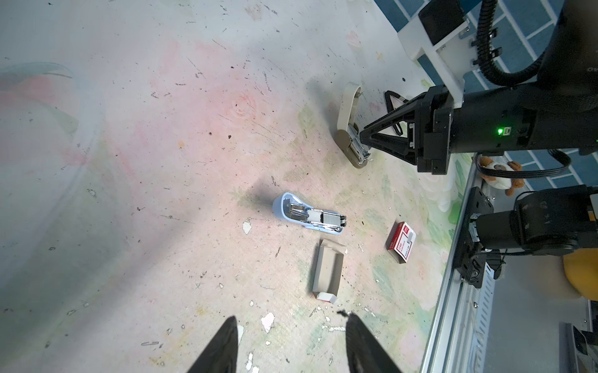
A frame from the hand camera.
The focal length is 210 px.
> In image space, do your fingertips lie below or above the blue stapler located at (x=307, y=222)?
The fingertips appear below the blue stapler located at (x=307, y=222) in the photo.
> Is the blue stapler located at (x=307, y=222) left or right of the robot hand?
From what I can see, right.
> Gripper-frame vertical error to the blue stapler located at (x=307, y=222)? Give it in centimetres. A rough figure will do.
You'd move 4 centimetres down.
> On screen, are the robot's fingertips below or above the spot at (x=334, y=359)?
The robot's fingertips appear above the spot at (x=334, y=359) in the 2D image.
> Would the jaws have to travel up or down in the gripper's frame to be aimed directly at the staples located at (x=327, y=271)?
Move down.
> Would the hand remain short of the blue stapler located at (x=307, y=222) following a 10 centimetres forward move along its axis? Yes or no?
yes
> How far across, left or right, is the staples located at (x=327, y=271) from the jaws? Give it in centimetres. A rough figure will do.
It's 5 centimetres right.
